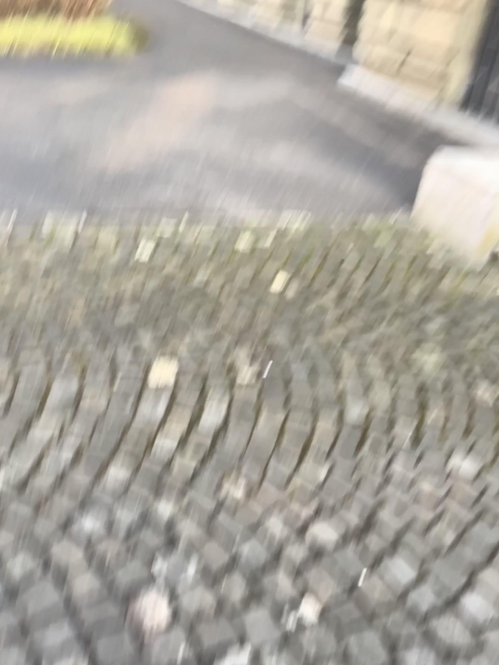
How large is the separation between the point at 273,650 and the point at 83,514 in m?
0.59

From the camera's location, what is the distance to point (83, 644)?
4.23 feet

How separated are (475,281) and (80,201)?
2.65m

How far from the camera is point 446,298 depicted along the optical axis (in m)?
2.75

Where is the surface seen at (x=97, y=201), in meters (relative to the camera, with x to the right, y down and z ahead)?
(-1.05, -0.91, 4.16)

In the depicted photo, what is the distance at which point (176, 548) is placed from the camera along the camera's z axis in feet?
5.04

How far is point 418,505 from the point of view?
5.75 feet

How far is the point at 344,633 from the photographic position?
4.75 ft

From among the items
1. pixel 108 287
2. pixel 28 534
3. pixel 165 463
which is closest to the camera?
pixel 28 534

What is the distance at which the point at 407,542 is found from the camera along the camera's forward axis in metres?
1.66

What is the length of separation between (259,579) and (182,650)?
27cm

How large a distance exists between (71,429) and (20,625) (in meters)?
0.62

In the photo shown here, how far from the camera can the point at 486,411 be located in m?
1.93

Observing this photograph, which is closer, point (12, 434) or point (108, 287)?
point (12, 434)

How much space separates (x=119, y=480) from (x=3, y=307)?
3.34 ft

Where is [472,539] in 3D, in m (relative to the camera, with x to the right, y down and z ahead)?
(0.60, 0.56, 1.64)

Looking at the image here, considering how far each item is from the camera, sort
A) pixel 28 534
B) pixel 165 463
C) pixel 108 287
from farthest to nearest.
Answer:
pixel 108 287, pixel 165 463, pixel 28 534

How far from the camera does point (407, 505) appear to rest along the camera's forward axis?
5.74 ft

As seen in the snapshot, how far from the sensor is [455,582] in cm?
157

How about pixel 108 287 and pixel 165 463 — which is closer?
pixel 165 463

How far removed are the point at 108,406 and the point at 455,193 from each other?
2.30 metres

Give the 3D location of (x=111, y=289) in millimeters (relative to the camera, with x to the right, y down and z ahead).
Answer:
(-585, -181, 2553)

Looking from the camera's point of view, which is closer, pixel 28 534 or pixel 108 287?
pixel 28 534
